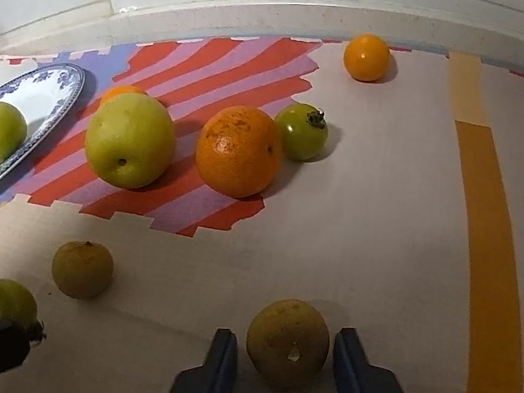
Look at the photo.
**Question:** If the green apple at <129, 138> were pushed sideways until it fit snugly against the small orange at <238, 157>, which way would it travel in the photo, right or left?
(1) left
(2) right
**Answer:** (2) right

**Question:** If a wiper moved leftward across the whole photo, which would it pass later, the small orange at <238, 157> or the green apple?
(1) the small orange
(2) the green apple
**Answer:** (2) the green apple

